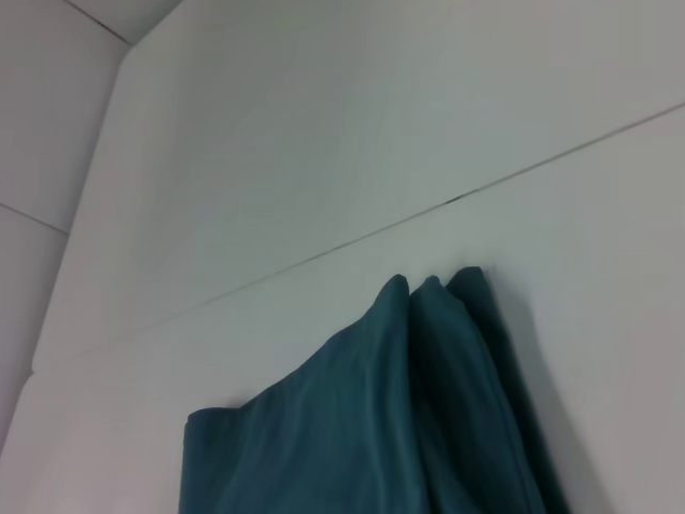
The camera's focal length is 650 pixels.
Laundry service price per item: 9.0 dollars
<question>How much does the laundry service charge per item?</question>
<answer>The laundry service charges 9.0 dollars per item.</answer>
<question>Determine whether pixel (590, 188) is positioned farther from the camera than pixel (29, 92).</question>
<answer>Nope</answer>
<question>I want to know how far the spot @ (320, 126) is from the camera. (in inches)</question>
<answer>~24.1 inches</answer>
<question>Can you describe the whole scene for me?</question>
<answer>A piece of folded or bunched fabric rises from the bottom of the view against a plain, pale surface. Thin dark seams run across the surface, and the rest of it looks empty.</answer>
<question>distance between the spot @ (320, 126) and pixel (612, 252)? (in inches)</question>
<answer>~13.2 inches</answer>
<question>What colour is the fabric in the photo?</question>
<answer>The fabric is a dark teal colour.</answer>
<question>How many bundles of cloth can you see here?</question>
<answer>There is one bundle of cloth.</answer>
